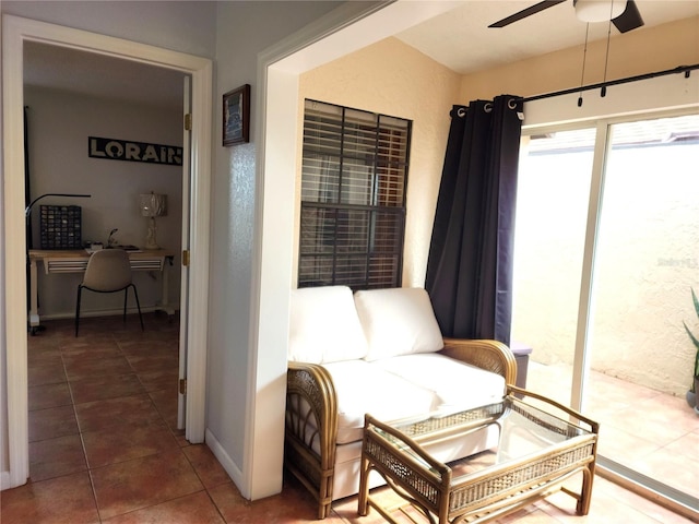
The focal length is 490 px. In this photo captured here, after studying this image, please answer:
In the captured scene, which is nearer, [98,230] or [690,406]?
[690,406]

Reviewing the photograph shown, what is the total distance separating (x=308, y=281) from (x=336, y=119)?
1007 mm

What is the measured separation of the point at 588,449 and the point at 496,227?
51.6 inches

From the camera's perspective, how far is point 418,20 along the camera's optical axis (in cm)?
151

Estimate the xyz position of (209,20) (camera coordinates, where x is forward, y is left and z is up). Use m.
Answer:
(2.43, 0.69, 1.19)

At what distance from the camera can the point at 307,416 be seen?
2.21 metres

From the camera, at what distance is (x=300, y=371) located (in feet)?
7.32

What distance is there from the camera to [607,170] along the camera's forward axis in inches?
104

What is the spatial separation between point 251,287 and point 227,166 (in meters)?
0.63

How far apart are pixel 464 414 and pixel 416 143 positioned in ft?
5.91

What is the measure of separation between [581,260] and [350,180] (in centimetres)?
146

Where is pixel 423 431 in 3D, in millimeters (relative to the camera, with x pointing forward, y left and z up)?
(2164, -325, -748)

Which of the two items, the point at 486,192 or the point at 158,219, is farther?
the point at 158,219

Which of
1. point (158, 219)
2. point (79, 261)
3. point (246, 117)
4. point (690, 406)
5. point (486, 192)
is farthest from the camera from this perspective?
point (158, 219)

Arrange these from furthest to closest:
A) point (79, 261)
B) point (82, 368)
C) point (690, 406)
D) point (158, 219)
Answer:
1. point (158, 219)
2. point (79, 261)
3. point (82, 368)
4. point (690, 406)

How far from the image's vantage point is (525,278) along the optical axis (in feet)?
10.6

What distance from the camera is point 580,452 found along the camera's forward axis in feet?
6.93

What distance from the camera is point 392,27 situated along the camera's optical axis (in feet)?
5.13

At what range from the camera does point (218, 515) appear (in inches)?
81.0

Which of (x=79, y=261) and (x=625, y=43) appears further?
(x=79, y=261)

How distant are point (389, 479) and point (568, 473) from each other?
0.77 meters

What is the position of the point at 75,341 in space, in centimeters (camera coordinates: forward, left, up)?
(436, 243, -70)

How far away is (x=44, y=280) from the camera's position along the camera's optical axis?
16.3ft
